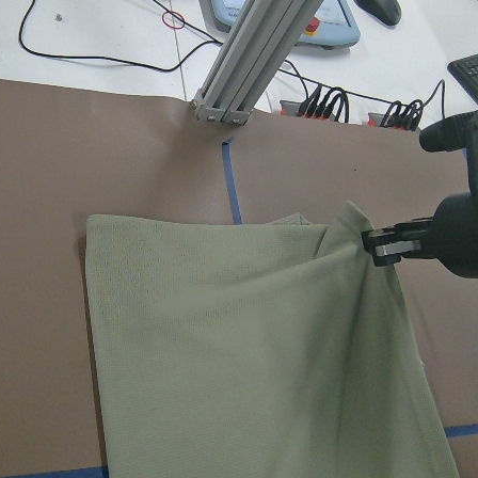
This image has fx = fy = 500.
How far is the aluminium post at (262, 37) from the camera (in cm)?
54.8
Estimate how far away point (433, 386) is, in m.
0.53
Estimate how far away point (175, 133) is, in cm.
58.6
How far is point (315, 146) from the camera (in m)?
0.65
